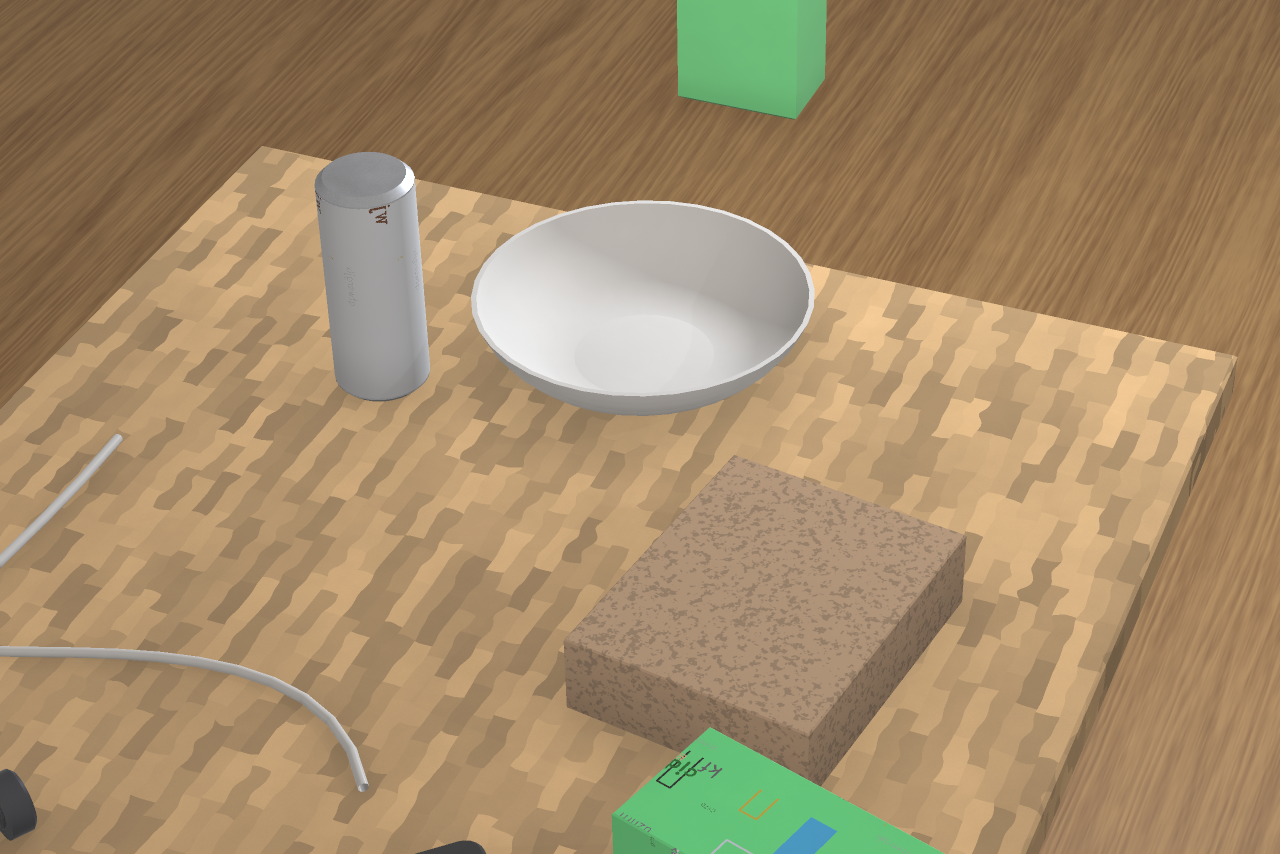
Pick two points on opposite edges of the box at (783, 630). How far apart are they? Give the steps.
Real span ≈ 14.4 cm
Edges: (624, 575), (906, 673)
Span in the image = √((906 - 624)² + (673 - 575)²) = 299 px
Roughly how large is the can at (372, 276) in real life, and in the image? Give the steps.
Real span ≈ 13.9 cm
Edges: (361, 152), (384, 400)
Span in the image = √((384 - 361)² + (400 - 152)²) = 249 px
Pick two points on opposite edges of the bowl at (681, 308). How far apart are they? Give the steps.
Real span ≈ 18.8 cm
Edges: (472, 308), (812, 308)
Span in the image = 812 - 472 = 340 px
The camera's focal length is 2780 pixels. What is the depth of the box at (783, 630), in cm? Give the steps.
Distance = focal length × real span / span in the image = 2780 × 14.4 / 299 = 133.9 cm
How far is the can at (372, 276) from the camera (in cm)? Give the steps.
Distance = focal length × real span / span in the image = 2780 × 13.9 / 249 = 155.2 cm
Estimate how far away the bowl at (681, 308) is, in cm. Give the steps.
Distance = focal length × real span / span in the image = 2780 × 18.8 / 340 = 153.7 cm
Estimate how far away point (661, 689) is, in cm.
129.4
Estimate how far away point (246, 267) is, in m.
1.65
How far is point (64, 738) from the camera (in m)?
1.33
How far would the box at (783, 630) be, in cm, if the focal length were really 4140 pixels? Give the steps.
Distance = focal length × real span / span in the image = 4140 × 14.4 / 299 = 199.4 cm
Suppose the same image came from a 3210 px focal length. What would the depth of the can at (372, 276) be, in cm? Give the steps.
Distance = focal length × real span / span in the image = 3210 × 13.9 / 249 = 179.2 cm
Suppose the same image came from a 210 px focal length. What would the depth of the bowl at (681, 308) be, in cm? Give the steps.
Distance = focal length × real span / span in the image = 210 × 18.8 / 340 = 11.6 cm
